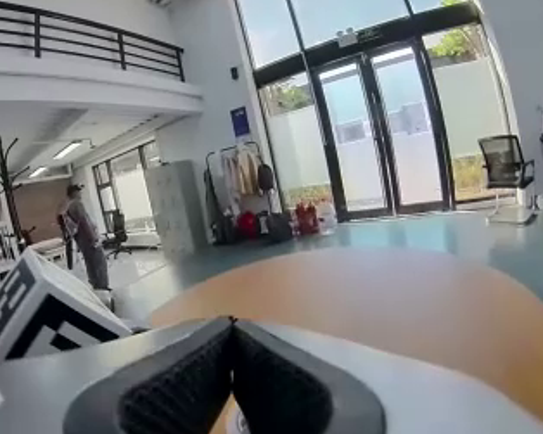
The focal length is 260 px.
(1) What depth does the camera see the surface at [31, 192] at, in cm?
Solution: Roughly 446 centimeters.
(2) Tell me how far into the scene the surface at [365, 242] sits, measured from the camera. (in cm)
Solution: Looks like 294 centimeters.
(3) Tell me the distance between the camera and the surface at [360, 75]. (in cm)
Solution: I'd say 327 centimeters.
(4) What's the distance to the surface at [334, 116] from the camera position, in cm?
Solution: Estimated at 359 centimeters.
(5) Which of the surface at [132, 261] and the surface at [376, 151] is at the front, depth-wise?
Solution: The surface at [376, 151] is closest.
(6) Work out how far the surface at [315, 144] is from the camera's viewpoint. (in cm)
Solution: The camera is 379 centimeters from the surface at [315, 144].
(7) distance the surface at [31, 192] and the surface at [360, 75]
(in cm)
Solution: Close to 690 centimeters.
